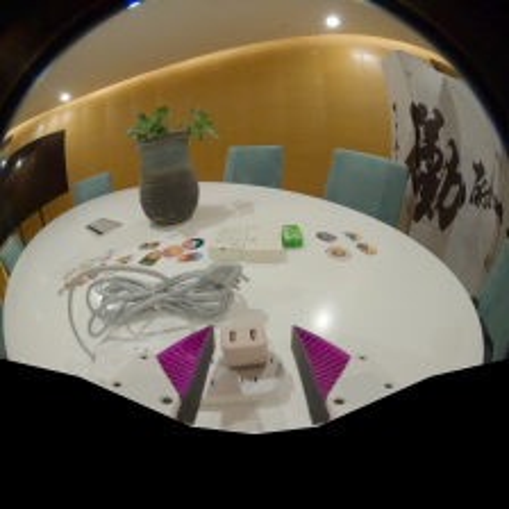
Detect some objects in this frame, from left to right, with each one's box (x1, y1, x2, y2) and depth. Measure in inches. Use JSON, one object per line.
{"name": "gray coiled cable", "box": [68, 261, 248, 359], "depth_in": 9.6}
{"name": "gray notebook", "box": [86, 218, 123, 236], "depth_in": 25.3}
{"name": "green plant", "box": [127, 107, 220, 141], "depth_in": 15.8}
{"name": "dark ceramic vase", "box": [136, 132, 200, 225], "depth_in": 19.7}
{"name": "round colorful sticker", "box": [164, 245, 184, 257], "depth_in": 17.5}
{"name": "round colorful sticker", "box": [182, 239, 205, 250], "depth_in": 18.4}
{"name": "white power strip", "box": [202, 352, 284, 407], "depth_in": 6.2}
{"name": "white box", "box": [209, 225, 248, 261], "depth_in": 15.8}
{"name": "teal chair", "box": [223, 145, 284, 189], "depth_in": 54.2}
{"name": "white box", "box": [243, 225, 284, 261], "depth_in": 16.0}
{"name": "green box", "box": [282, 225, 302, 248], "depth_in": 17.9}
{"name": "teal chair", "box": [323, 150, 409, 227], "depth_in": 33.7}
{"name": "round colorful sticker", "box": [325, 245, 352, 261], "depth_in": 16.2}

